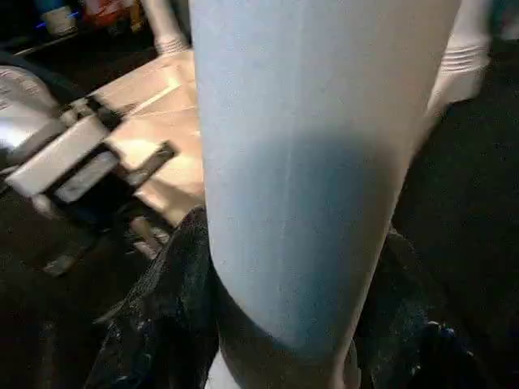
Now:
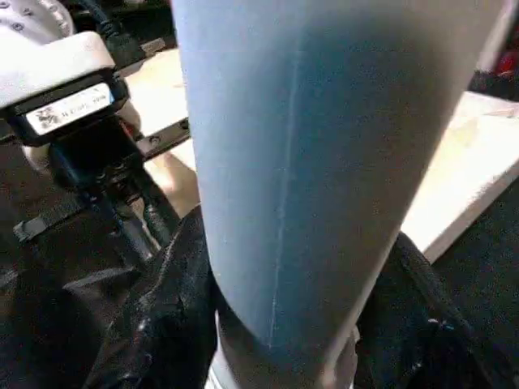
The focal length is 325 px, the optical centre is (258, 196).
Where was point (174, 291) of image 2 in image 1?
on the gripper
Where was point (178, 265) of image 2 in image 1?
on the gripper
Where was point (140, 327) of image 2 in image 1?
on the gripper
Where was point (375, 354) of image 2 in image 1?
on the gripper
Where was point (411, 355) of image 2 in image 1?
on the gripper
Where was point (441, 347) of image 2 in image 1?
on the gripper
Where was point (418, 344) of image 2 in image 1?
on the gripper
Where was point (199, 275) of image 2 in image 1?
on the gripper
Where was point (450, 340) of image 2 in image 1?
on the gripper
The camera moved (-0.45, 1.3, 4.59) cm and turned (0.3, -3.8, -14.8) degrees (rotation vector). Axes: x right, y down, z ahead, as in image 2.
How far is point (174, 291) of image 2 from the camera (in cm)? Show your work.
In image 1: it moves with the camera, so can't triangulate
Depth by eye ≈ 6.4 cm
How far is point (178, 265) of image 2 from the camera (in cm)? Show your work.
In image 1: it moves with the camera, so can't triangulate
Depth by eye ≈ 7.0 cm
